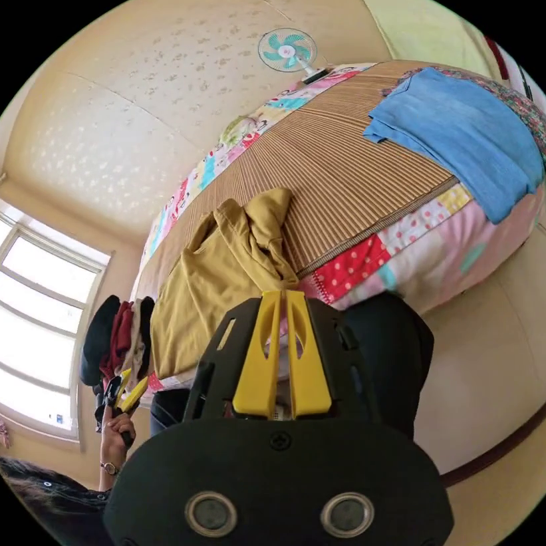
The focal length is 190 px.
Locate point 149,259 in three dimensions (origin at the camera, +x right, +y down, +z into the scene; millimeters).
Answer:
(-772, -106, 1036)

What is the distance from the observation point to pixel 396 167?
23.1cm

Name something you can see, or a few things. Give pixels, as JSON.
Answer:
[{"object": "blue garment", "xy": [459, 131]}, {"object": "yellow long sleeve", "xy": [217, 271]}]

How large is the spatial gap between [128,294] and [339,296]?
1767mm

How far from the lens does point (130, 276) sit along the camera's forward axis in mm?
1441

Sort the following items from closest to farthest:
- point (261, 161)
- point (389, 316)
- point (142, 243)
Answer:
point (389, 316) → point (261, 161) → point (142, 243)

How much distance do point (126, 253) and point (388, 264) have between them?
2055 mm

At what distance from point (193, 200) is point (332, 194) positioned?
2.588 feet

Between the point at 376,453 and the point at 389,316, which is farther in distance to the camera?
the point at 389,316

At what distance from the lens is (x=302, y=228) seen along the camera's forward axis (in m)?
0.290

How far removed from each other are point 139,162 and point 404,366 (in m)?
1.843

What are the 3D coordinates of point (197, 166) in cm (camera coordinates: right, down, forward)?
(-57.6, -82.8, 126.9)

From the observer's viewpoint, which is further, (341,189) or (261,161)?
(261,161)

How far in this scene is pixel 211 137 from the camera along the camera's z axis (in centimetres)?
116.2

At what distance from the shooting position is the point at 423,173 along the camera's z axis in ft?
0.649

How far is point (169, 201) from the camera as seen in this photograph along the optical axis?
1390mm

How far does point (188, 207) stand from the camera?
0.858m

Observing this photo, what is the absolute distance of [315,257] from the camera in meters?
0.248
